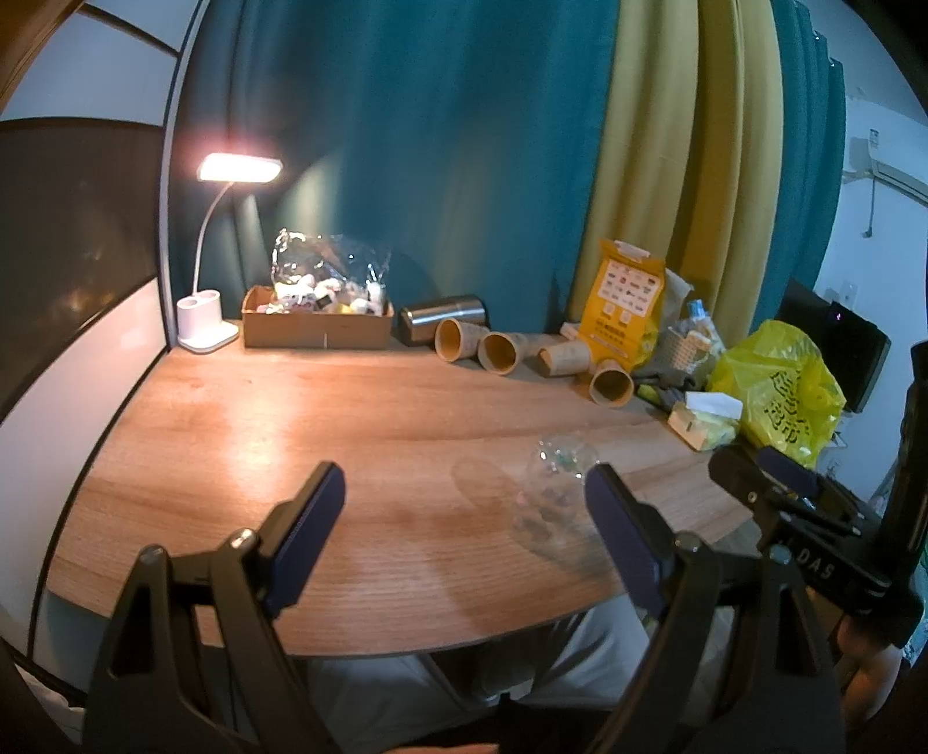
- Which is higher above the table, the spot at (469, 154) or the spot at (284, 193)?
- the spot at (469, 154)
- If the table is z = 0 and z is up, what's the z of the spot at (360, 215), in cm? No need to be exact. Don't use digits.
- twenty-one centimetres
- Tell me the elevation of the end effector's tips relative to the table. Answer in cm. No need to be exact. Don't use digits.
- eighteen centimetres
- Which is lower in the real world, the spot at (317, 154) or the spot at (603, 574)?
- the spot at (603, 574)
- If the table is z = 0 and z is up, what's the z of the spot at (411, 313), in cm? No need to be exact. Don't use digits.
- six centimetres
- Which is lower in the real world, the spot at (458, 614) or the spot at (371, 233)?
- the spot at (458, 614)
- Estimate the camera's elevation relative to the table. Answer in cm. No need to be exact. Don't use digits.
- twenty-seven centimetres
